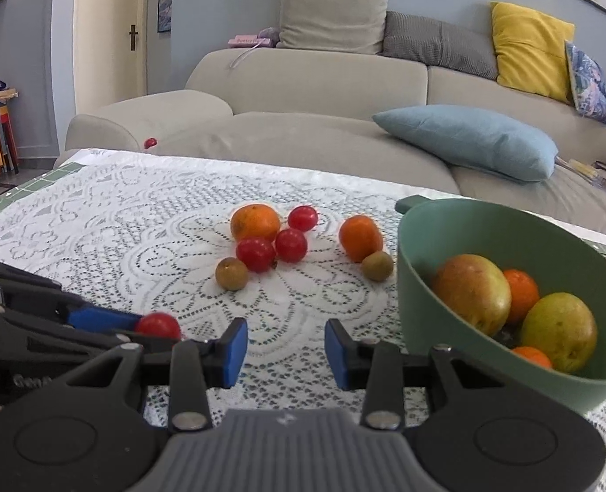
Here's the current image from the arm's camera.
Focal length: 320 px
The segment joining the surface at [259, 405] and the surface at [452, 470] has a length of 15 centimeters.
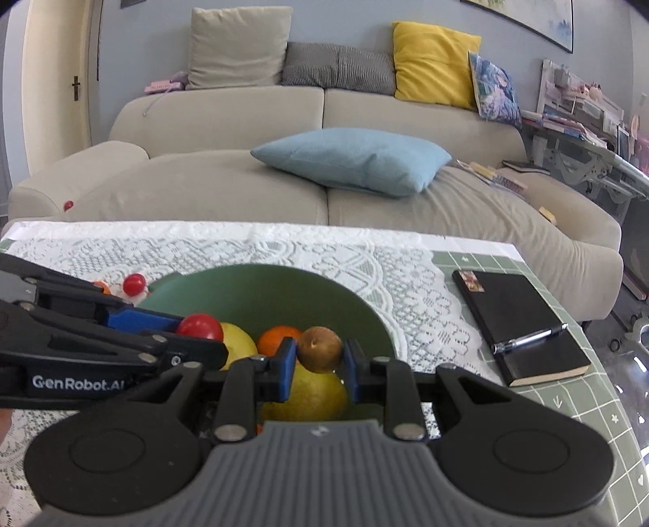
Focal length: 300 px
The segment joining the surface at [366, 93] and the surface at [438, 280] has a length of 103 centimeters.
